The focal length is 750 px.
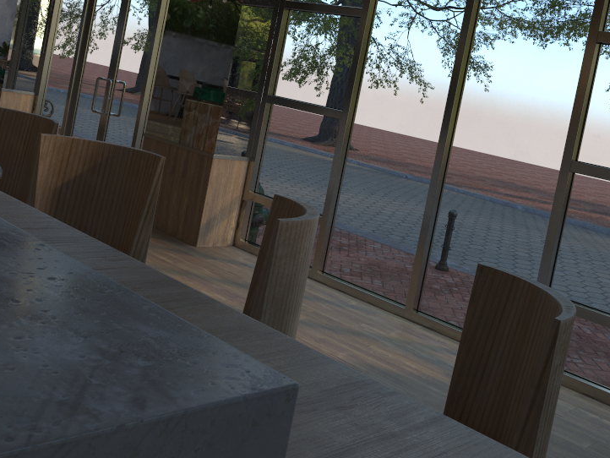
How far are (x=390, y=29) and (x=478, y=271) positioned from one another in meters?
4.02

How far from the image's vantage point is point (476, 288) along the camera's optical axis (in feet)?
6.10

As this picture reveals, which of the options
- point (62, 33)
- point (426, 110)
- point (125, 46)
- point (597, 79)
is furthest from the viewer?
point (62, 33)

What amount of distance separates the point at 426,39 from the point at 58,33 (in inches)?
215

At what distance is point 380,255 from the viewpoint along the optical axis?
5.61m

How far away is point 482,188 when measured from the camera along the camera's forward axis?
4.96m

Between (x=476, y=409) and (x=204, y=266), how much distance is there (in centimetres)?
421

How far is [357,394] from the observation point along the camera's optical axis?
1.11m

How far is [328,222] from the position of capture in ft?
19.5

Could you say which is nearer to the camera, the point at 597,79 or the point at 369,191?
the point at 597,79

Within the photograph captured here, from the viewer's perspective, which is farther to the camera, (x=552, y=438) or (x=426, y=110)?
(x=426, y=110)

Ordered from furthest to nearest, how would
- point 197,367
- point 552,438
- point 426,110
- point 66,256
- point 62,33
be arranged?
point 62,33 > point 426,110 > point 552,438 > point 66,256 > point 197,367

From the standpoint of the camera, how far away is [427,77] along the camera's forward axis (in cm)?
529

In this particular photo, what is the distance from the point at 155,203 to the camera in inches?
113

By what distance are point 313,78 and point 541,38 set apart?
210 centimetres

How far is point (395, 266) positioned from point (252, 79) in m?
2.08

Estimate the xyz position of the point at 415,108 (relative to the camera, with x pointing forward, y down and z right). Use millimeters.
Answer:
(5373, -871, 792)

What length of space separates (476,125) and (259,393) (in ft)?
14.9

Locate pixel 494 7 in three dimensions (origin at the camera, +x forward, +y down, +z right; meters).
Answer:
(4.87, -1.50, 1.27)

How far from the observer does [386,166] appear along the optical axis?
18.3 feet

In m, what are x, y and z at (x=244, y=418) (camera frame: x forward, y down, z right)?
(0.68, 0.16, -0.05)

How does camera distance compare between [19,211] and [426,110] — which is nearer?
[19,211]

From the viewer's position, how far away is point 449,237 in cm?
516
